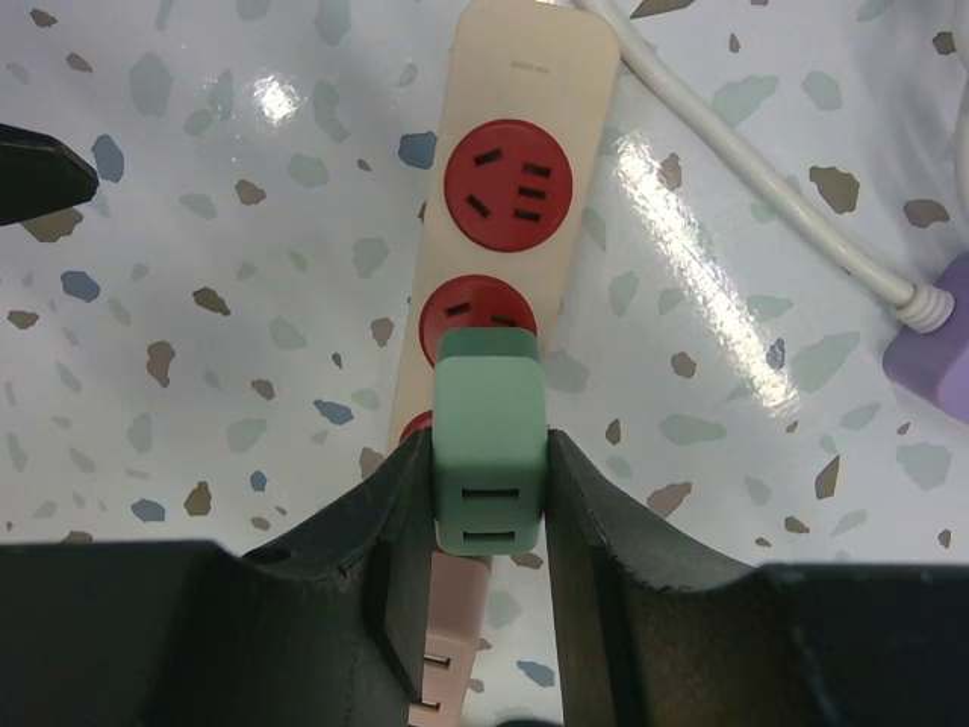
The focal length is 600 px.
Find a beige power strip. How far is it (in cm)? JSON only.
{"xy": [536, 64], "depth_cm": 15.9}
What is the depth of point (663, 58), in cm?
18.1
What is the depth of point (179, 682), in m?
0.03
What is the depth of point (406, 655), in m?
0.09
